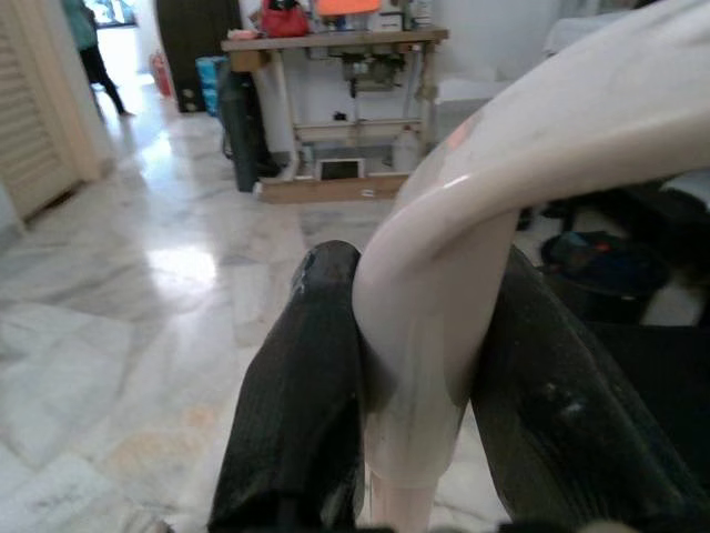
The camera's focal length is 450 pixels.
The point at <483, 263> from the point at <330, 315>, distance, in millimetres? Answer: About 25 millimetres apart.
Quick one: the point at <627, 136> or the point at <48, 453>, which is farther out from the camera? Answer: The more distant is the point at <48, 453>.
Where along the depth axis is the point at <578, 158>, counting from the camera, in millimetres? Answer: Approximately 64 millimetres.
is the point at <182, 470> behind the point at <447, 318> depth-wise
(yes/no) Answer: yes
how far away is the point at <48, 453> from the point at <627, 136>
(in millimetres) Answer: Approximately 1272 millimetres.
